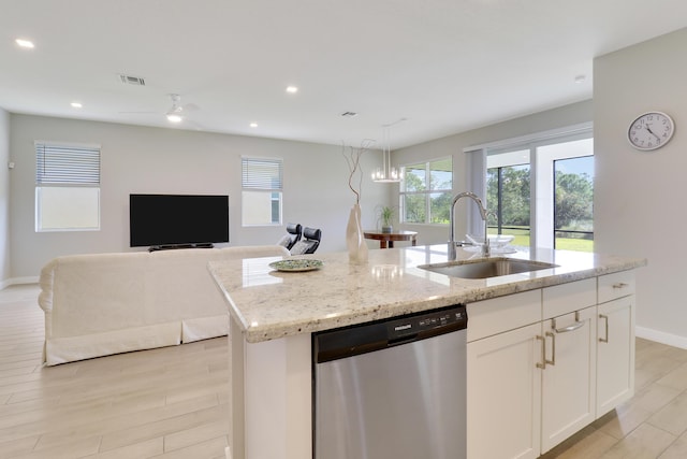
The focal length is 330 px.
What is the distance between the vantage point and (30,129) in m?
5.05

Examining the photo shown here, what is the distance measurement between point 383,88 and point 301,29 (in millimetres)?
1526

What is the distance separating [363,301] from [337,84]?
3.44m

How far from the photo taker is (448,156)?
21.5ft

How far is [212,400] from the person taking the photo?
2047 millimetres

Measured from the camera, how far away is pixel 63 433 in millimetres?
1733

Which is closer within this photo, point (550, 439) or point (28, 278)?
point (550, 439)

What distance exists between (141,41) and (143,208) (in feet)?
11.1

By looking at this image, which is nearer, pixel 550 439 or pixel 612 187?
pixel 550 439

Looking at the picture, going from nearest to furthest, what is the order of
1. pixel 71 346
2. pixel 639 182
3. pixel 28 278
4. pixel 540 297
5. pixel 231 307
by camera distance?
pixel 231 307
pixel 540 297
pixel 71 346
pixel 639 182
pixel 28 278

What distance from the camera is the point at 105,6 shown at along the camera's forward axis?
2404mm

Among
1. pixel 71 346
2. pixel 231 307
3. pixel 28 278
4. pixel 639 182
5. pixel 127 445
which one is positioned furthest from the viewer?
pixel 28 278

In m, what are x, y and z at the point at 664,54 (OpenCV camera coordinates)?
(2.73, -1.48, 2.82)

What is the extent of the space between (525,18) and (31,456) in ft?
13.4

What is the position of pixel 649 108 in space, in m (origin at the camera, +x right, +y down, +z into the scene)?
(2.68, -1.06, 2.91)

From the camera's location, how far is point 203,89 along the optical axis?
13.1ft

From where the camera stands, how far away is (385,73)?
3.57 metres

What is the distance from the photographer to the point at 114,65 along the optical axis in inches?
131

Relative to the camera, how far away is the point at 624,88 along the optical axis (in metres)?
3.06

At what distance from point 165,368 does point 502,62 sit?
4040mm

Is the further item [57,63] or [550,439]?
[57,63]

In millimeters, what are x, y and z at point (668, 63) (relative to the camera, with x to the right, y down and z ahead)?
(2745, -1397, 2814)

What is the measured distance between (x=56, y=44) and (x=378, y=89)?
10.3 feet
